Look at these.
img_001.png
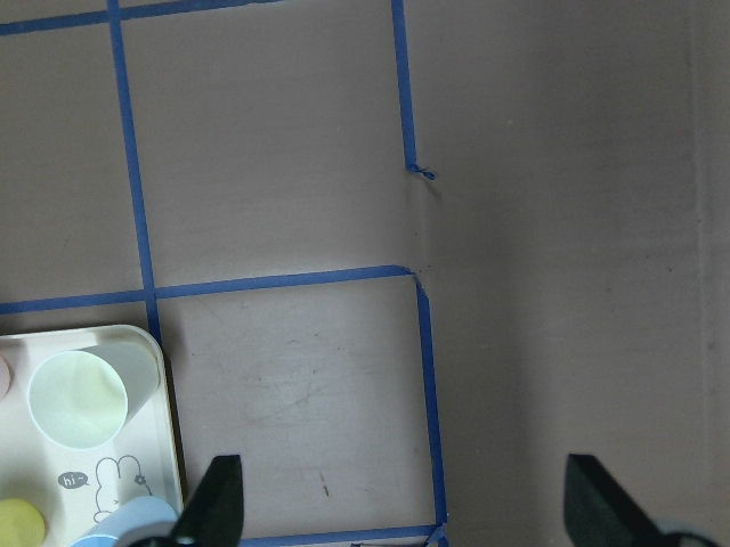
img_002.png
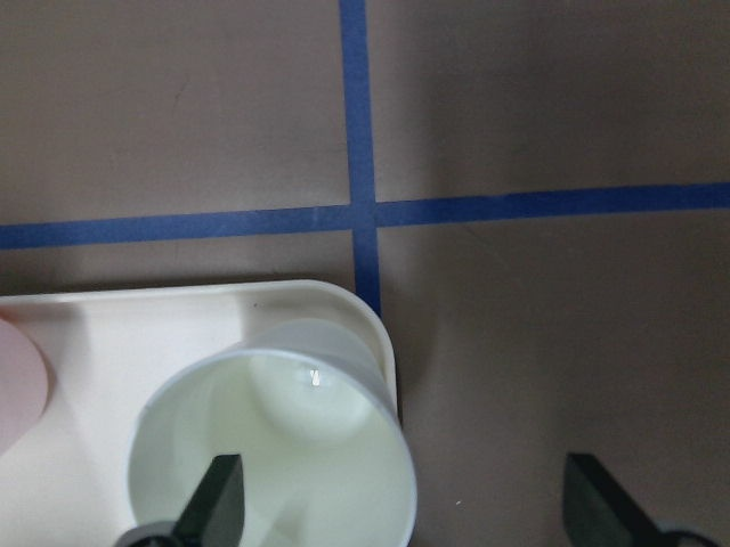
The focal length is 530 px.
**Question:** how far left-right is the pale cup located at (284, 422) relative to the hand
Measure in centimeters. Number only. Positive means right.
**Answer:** -4.8

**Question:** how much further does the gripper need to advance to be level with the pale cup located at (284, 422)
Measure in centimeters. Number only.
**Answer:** 6.0

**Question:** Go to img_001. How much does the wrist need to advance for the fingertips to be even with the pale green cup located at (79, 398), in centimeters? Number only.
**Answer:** 29.2

